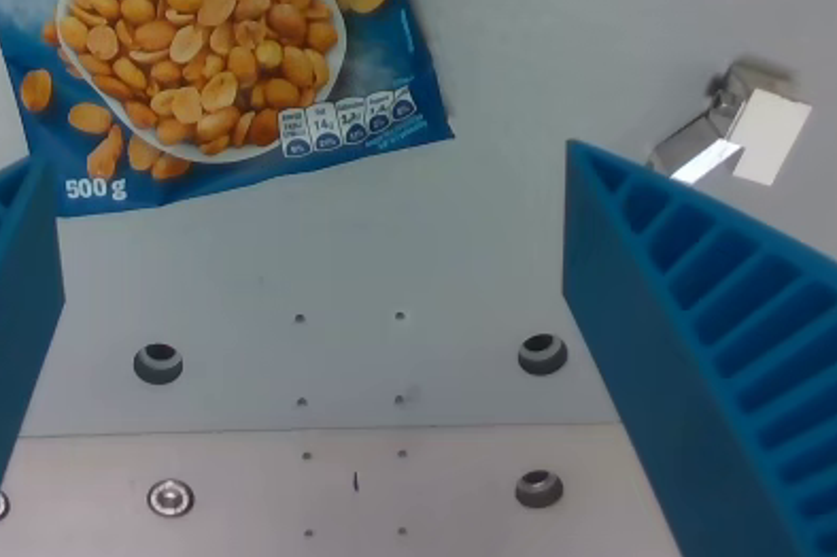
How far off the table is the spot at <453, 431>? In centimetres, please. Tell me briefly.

Its height is 0.0 cm.

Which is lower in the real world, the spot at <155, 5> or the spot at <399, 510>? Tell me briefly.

The spot at <399, 510> is lower.

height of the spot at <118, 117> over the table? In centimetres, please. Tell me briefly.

Its height is 1.6 cm.

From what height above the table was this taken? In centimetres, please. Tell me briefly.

The camera is at 39.4 cm.

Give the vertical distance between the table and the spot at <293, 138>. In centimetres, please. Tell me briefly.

Its height is 2.3 cm.

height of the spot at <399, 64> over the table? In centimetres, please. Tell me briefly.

Its height is 2.1 cm.

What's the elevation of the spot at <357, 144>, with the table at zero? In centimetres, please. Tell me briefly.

It's 2.2 cm up.

